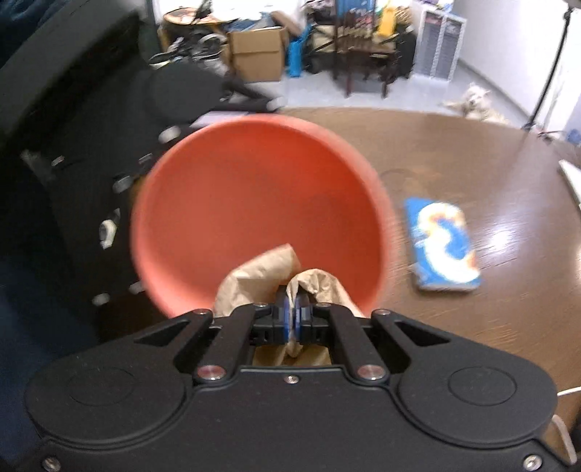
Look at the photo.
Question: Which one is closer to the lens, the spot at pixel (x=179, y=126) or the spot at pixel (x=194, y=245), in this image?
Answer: spot at pixel (x=179, y=126)

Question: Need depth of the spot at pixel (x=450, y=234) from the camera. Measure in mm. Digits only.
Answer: 263

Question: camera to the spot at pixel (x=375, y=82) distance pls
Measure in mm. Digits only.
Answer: 2348

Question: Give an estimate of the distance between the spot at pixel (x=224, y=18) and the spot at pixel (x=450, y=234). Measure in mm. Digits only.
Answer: 2834

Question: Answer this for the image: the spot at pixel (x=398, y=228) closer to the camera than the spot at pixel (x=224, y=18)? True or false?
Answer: True.

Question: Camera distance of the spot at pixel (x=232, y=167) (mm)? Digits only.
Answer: 171

